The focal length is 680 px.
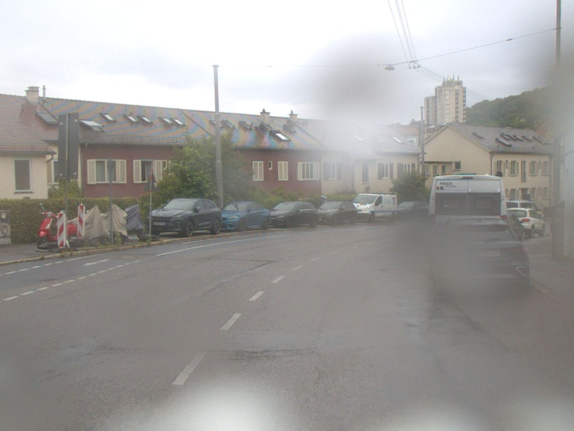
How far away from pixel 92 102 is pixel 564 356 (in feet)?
143

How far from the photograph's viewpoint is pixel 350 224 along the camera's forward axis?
148ft

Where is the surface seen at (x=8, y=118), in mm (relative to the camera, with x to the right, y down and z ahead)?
(-16455, -5476, 40014)

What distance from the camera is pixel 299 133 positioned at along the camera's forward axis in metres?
59.0

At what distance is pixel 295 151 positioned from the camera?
55285 mm

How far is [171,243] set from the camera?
87.8 feet

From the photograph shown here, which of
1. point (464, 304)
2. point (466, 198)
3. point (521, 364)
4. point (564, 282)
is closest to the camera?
point (521, 364)

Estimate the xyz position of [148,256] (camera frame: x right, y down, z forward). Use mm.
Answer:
(-4229, 1202, 20705)

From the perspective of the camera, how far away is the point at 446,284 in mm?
13353

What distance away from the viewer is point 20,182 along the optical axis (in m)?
37.0

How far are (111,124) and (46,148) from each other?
743cm

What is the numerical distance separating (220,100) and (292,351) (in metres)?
31.0

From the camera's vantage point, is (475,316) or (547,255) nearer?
(475,316)

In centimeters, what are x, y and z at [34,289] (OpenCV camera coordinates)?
(-478, 134, 1284)

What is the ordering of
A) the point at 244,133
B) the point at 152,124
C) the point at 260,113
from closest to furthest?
the point at 152,124 < the point at 244,133 < the point at 260,113

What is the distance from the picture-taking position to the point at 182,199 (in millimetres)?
30287

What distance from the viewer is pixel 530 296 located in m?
12.9

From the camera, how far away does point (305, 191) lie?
1869 inches

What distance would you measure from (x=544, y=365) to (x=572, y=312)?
13.5 feet

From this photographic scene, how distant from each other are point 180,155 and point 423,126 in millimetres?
27690

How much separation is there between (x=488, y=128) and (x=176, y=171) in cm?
4788

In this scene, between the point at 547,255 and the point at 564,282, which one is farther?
the point at 547,255

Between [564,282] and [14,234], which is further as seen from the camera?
[14,234]
